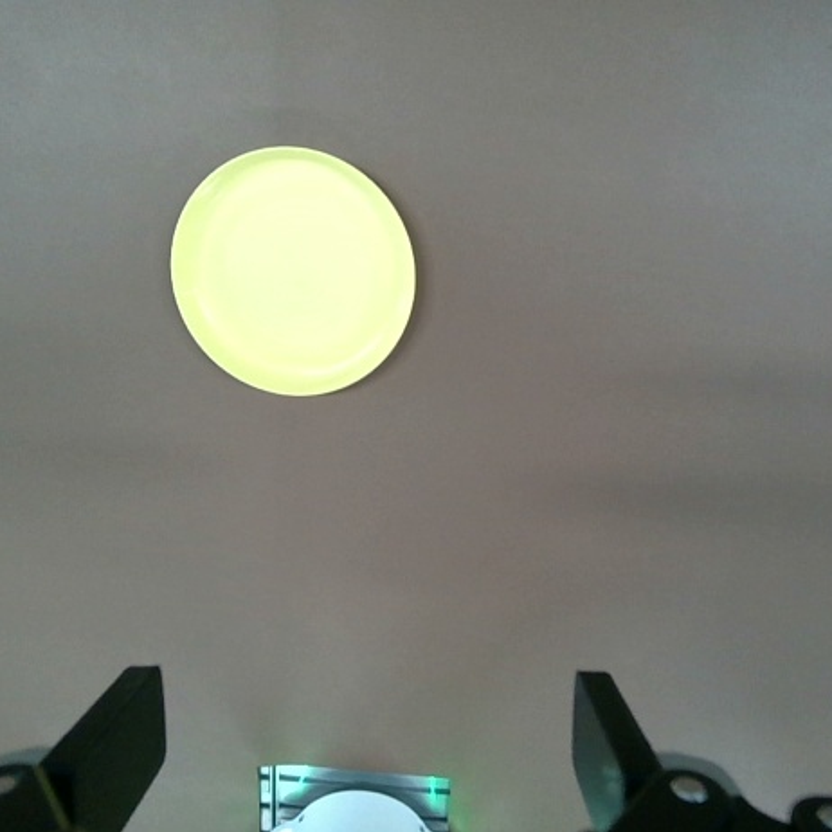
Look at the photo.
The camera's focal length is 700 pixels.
Input: Compute the depth of the yellow plate in camera coordinates. No need to be exact.
Output: 54 centimetres
Input: Determine whether the yellow plate is narrower than 27 centimetres. Answer yes or no.
Output: Yes
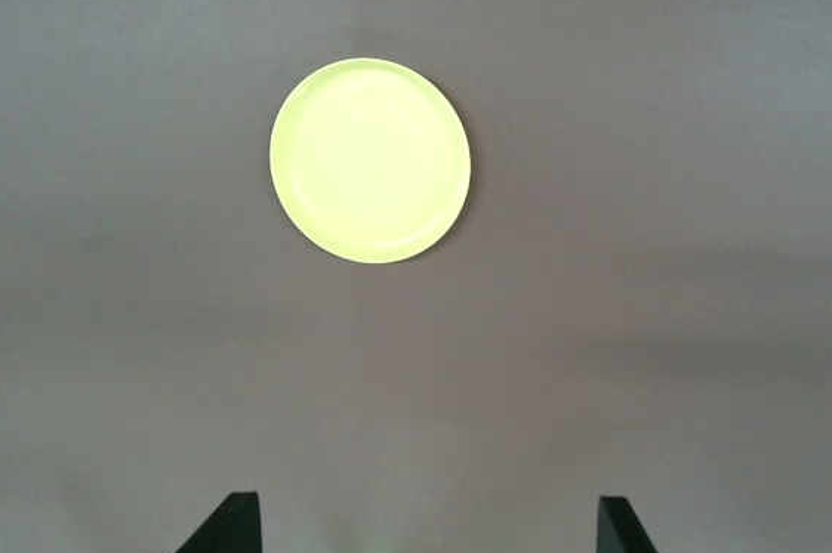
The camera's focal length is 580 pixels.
Input: Compute the depth of the yellow plate in camera coordinates. No need to be exact.
Output: 54 centimetres
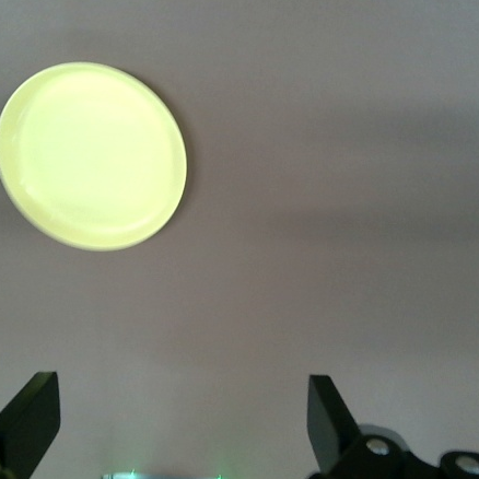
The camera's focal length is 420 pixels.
Input: Compute the depth of the yellow plate in camera coordinates. No need to be exact.
Output: 42 centimetres
